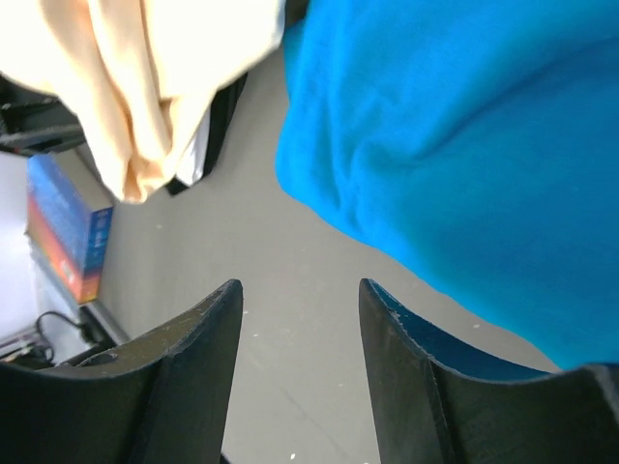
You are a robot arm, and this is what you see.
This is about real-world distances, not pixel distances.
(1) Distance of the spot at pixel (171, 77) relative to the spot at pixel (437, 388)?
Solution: Somewhere around 194 millimeters.
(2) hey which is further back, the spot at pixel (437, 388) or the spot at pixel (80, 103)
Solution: I think the spot at pixel (80, 103).
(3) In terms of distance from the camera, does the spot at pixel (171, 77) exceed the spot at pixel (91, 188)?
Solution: no
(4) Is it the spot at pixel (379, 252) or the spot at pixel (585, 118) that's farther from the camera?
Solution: The spot at pixel (379, 252), it's more distant.
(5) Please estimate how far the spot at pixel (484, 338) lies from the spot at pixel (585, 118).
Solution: It comes to 118 millimeters.
